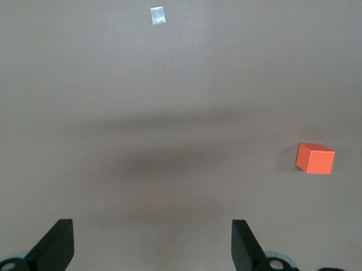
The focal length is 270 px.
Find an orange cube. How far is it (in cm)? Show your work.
Location: (314, 159)
Opposite edges: (313, 173), (317, 144)
Size in the image = √((317 − 313)² + (173 − 144)²) = 29 px
Physical size ≈ 6.1 cm
Distance = focal length × physical size / size in the image = 270 × 6.1 / 29 = 56.8 cm
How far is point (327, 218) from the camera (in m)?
0.612
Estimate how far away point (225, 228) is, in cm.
60.8
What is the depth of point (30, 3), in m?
0.492
